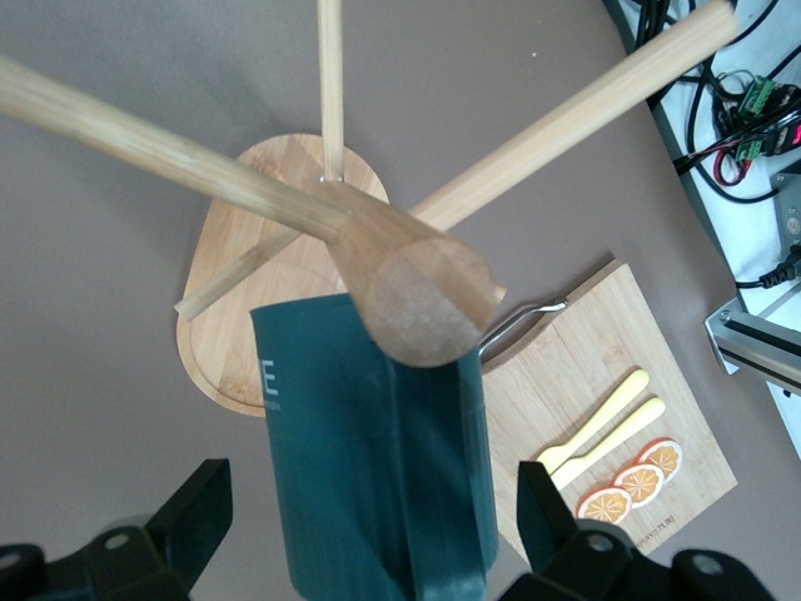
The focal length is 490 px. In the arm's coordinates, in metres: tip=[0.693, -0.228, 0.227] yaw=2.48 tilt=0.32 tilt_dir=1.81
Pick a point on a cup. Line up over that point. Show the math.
Cup: at (372, 502)
Spot straight below the gripper: (374, 489)
Gap right in the image ≈ -0.007 m
Gap up in the image ≈ 0.020 m (measured in the arm's xy plane; from this camera angle, the point appears below the landing spot)
Image right, in the arm's axes = (cos(yaw), sin(yaw)) = (cos(2.48), sin(2.48)) = (-0.789, 0.614)
Image up, in the arm's axes = (-sin(yaw), cos(yaw)) = (-0.614, -0.789)
Move = gap right × image right + gap up × image up = -0.007 × (-0.789, 0.614) + 0.020 × (-0.614, -0.789) = (-0.007, -0.020) m
Target = tip + move = (0.693, -0.228) + (-0.007, -0.020) = (0.686, -0.248) m
Distance to move = √((-0.007)² + (-0.020)²) = 0.021 m
Lined up before moving (within 0.02 m)? 0.021 ≥ 0.02, so no
